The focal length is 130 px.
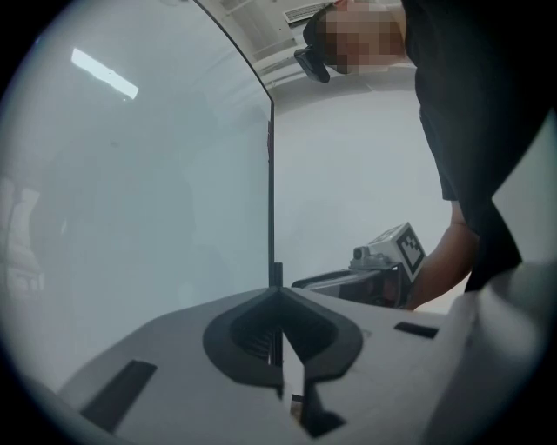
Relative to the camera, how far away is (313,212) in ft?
2.524

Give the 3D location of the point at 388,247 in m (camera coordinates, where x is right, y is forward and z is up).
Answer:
(0.144, 0.140, -0.032)

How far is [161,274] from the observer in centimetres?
9.4

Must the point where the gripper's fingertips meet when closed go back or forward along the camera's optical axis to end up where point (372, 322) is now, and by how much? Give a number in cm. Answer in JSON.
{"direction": "back", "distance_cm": 6.3}

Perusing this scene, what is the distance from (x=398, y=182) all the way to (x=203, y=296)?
3.218ft

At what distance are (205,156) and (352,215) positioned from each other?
737mm

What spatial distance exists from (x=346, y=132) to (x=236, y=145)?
95.8 cm

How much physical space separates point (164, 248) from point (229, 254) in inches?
3.50

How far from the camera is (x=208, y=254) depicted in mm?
148

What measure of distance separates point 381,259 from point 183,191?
259 mm

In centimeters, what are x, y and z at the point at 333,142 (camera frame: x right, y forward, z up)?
(39.4, 80.3, 56.4)

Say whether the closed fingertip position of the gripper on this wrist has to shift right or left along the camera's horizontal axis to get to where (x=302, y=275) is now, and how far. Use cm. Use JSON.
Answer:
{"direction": "right", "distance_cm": 13.4}

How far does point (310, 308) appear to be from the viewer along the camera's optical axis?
0.071 meters

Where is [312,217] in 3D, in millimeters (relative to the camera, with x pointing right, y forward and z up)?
(208, 766, 29)

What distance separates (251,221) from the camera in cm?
23.2

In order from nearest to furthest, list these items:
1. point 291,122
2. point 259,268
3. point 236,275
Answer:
point 236,275 < point 259,268 < point 291,122

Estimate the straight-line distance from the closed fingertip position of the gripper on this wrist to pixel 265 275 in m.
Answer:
0.153

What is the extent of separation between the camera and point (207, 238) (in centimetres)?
15.0

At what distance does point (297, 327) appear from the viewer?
79 millimetres

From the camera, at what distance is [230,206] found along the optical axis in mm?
190

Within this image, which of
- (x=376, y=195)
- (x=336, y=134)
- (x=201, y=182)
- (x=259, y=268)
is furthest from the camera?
(x=336, y=134)

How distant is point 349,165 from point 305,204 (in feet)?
1.265

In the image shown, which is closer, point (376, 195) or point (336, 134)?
point (376, 195)

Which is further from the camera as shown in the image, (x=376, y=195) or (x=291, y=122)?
(x=291, y=122)

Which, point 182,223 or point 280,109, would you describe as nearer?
point 182,223

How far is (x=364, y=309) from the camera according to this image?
0.201 feet

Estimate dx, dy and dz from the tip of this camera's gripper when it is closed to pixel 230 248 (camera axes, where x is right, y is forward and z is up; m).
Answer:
(-0.077, 0.071, 0.016)
